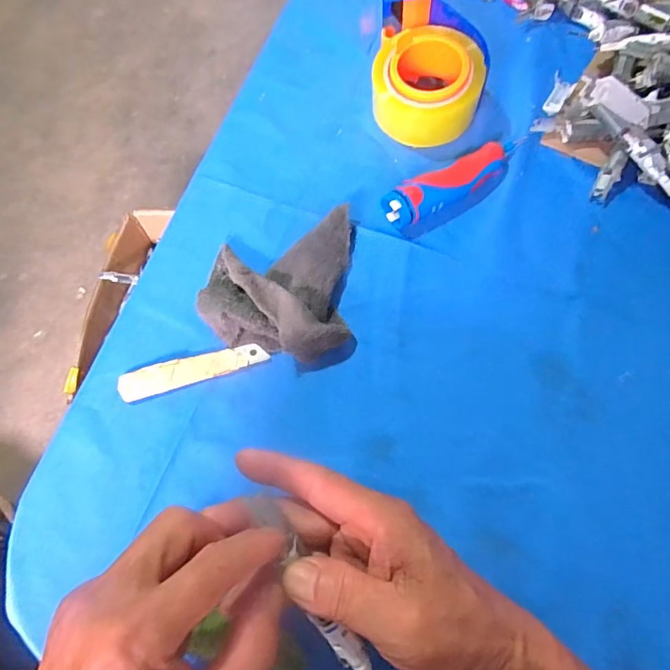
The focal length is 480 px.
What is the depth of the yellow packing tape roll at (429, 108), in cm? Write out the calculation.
Edges: (428, 24), (428, 148)
Real size across the line of sight: about 12.0 cm
Apparent size = 148 - 24 = 124 px
Depth = focal length * real size / apparent size = 480 * 12.0 / 124 = 46.5 cm
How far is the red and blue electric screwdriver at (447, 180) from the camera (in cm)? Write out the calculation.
Edges: (381, 206), (527, 139)
Real size across the line of sight: about 14.6 cm
Apparent size = sqrt((527 - 381)^2 + (206 - 139)^2) = 161 px
Depth = focal length * real size / apparent size = 480 * 14.6 / 161 = 43.5 cm
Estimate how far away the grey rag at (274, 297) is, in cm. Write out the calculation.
Edges: (337, 206), (337, 362)
Real size across the line of sight: about 12.8 cm
Apparent size = 362 - 206 = 156 px
Depth = focal length * real size / apparent size = 480 * 12.8 / 156 = 39.4 cm
